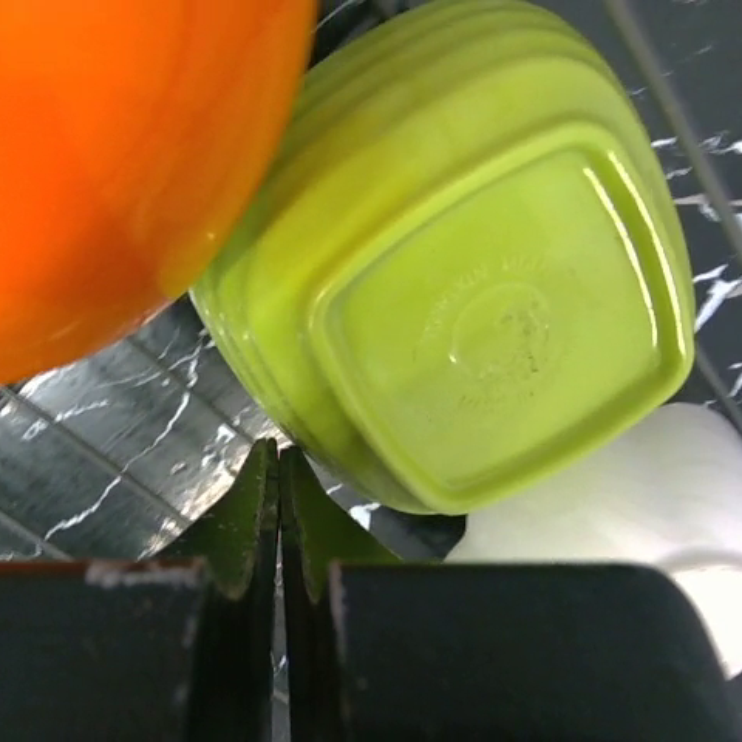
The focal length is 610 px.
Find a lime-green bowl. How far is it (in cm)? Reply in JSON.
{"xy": [481, 294], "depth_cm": 10.4}
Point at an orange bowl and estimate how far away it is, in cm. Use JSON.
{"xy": [17, 170], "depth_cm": 6.0}
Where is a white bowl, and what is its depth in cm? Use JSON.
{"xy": [697, 510], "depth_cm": 14.6}
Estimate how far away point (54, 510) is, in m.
0.190
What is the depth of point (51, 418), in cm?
17.7
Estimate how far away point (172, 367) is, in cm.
17.5
